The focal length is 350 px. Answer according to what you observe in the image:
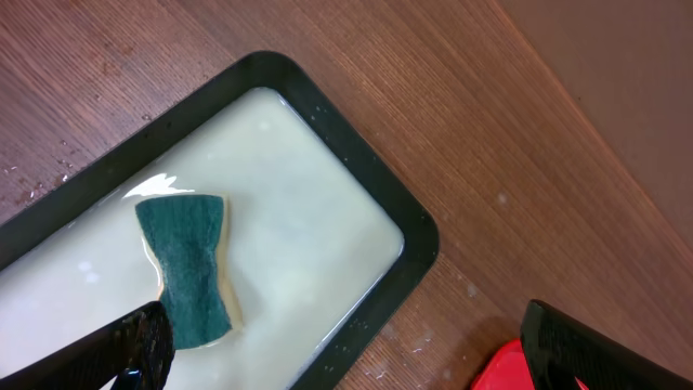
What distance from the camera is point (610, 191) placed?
377mm

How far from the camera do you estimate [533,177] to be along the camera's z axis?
345 millimetres

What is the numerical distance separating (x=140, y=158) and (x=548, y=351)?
8.97 inches

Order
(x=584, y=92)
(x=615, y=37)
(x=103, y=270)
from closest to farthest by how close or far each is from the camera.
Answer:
1. (x=103, y=270)
2. (x=615, y=37)
3. (x=584, y=92)

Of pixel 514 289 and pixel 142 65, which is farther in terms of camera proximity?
pixel 514 289

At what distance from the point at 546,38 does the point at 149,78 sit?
36.4 cm

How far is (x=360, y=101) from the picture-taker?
295mm

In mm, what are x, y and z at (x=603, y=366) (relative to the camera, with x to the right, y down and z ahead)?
(48, 32, 66)

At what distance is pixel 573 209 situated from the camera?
0.355 m

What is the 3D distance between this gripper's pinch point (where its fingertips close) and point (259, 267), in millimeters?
160

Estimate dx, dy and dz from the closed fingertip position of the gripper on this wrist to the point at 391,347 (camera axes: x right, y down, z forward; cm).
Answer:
(3.5, 8.1, 17.2)

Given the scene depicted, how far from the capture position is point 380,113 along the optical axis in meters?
0.300

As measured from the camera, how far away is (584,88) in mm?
360

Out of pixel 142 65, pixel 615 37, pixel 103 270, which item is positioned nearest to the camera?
pixel 103 270

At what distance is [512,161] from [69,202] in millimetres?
350

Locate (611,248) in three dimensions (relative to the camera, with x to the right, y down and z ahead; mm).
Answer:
(276, 54, 363)

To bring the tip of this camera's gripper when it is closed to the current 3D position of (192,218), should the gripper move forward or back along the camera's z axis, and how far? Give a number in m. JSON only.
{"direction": "forward", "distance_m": 0.110}

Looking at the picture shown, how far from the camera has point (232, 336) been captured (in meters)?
0.230

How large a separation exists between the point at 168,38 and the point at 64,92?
0.076 m

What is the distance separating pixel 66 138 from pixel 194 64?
9.5cm

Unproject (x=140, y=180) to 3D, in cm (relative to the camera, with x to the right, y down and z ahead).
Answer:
(-13.4, -1.1, 22.7)

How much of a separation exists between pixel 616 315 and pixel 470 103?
0.260 metres

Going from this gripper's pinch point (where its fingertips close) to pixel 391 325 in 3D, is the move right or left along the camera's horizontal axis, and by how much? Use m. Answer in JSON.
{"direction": "right", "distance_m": 0.035}

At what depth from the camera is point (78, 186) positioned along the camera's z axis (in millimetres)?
192

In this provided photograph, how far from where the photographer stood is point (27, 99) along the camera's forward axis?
217mm

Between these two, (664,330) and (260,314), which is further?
(664,330)
